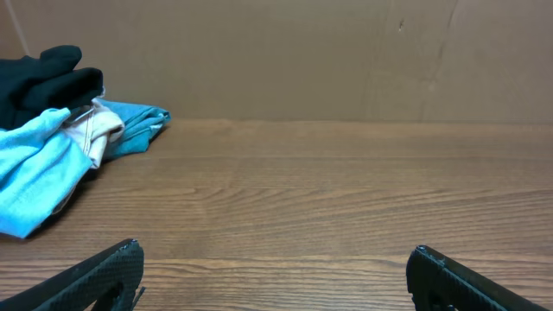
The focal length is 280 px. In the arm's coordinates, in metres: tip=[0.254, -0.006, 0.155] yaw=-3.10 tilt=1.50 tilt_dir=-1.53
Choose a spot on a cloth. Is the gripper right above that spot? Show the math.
Cloth: pixel (45, 163)
Where the gripper would land: below the picture
Gap right in the picture ≈ -0.269 m
Gap up in the picture ≈ 0.213 m
Picture right, in the arm's axes = (cos(yaw), sin(yaw)) = (cos(-3.10), sin(-3.10)) = (-0.999, -0.042)
Picture up, in the arm's axes = (-sin(yaw), cos(yaw)) = (0.042, -0.999)
Move = gap right × picture right + gap up × picture up = -0.269 × (-0.999, -0.042) + 0.213 × (0.042, -0.999) = (0.278, -0.201) m
New position = tip + move = (0.254, -0.006) + (0.278, -0.201) = (0.532, -0.207) m
Distance to move = √(0.278² + (-0.201)²) = 0.343 m
Lined up (within 0.02 m)? 0.343 ≥ 0.02, so no
